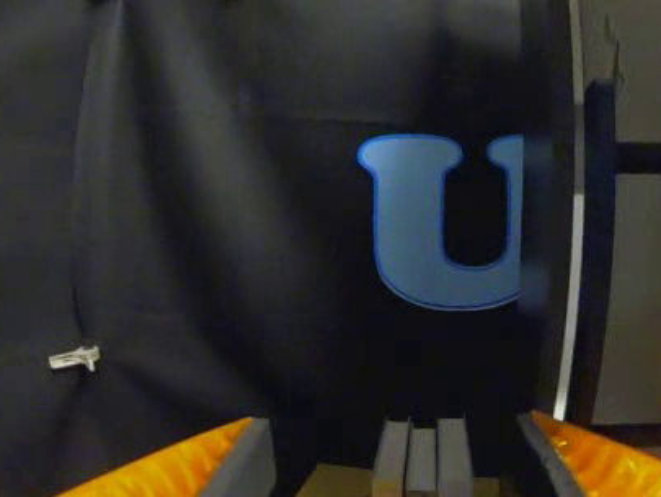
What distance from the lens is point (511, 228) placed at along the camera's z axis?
2.577 feet

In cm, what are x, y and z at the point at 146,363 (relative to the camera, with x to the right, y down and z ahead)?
(-33.3, 24.2, 88.4)

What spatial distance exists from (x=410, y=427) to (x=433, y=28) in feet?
2.212

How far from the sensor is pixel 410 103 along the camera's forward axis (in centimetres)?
78.4

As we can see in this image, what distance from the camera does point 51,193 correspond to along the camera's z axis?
74.4cm

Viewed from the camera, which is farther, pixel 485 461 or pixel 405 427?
pixel 485 461

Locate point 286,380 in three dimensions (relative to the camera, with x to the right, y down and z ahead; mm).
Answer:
(-80, 261, 884)

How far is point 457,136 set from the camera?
2.560 feet

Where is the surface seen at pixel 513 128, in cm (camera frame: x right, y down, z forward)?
(28.6, -21.0, 76.1)

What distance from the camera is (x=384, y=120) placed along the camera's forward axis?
0.794 metres

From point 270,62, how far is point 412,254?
421 mm

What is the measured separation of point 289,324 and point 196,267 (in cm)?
18.8

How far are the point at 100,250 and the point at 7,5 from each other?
47.1 centimetres

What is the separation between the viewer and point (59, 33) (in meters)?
0.694

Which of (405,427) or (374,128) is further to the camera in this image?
(374,128)

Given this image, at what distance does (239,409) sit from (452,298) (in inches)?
17.43

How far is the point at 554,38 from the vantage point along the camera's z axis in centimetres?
29.9

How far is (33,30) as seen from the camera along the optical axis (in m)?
0.643

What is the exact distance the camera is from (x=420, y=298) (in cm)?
83.0

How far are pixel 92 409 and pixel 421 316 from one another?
2.028 feet
